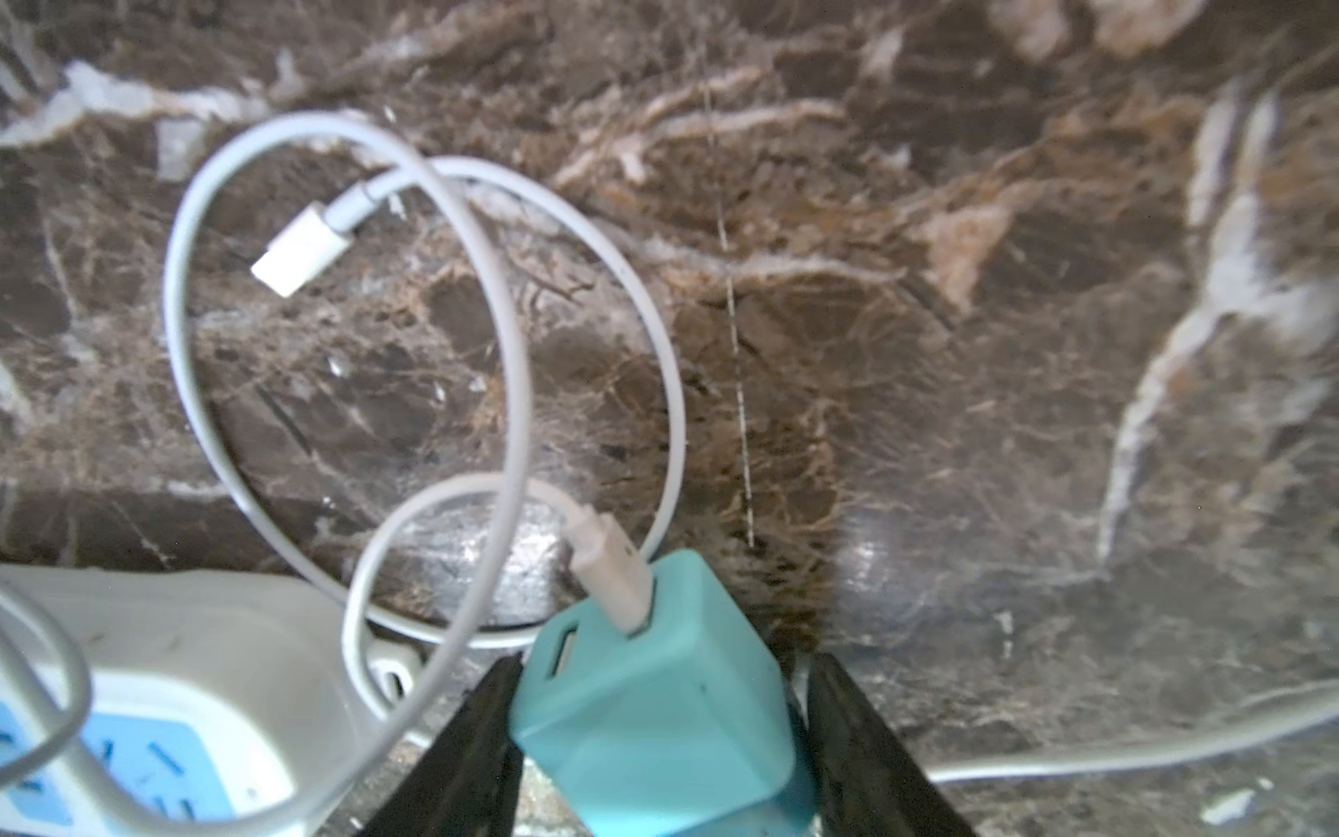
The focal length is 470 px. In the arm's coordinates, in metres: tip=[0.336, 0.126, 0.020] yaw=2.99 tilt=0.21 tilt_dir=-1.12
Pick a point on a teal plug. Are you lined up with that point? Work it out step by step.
Teal plug: at (648, 719)
Where the gripper would land: (670, 682)
Error right in the picture: about -0.002 m
Error up in the picture: about 0.010 m, after correcting for the viewing angle (in raw pixels, the point is below the landing spot)
Picture right, in the arm's axes = (cos(yaw), sin(yaw)) = (cos(2.99), sin(2.99)) = (-0.989, 0.151)
Picture up, in the arm's axes = (-sin(yaw), cos(yaw)) = (-0.151, -0.989)
Move = error right * picture right + error up * picture up = -0.002 * (-0.989, 0.151) + 0.010 * (-0.151, -0.989) = (0.000, -0.010) m
Goal = tip + move = (0.336, 0.126) + (0.000, -0.010) = (0.336, 0.116) m
Length of the move = sqrt(0.000^2 + (-0.010)^2) = 0.010 m
Lined up (within 0.02 m)? 0.010 < 0.02, so yes
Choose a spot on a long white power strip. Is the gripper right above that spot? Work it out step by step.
Long white power strip: at (230, 713)
Where the gripper would land: (670, 682)
Error right in the picture: about -0.080 m
Error up in the picture: about 0.001 m
Picture right, in the arm's axes = (cos(yaw), sin(yaw)) = (cos(2.99), sin(2.99)) = (-0.989, 0.151)
Picture up, in the arm's axes = (-sin(yaw), cos(yaw)) = (-0.151, -0.989)
Move = error right * picture right + error up * picture up = -0.080 * (-0.989, 0.151) + 0.001 * (-0.151, -0.989) = (0.079, -0.013) m
Goal = tip + move = (0.336, 0.126) + (0.079, -0.013) = (0.415, 0.113) m
Length of the move = sqrt(0.079^2 + (-0.013)^2) = 0.080 m
Lined up (within 0.02 m)? 0.080 >= 0.02, so no
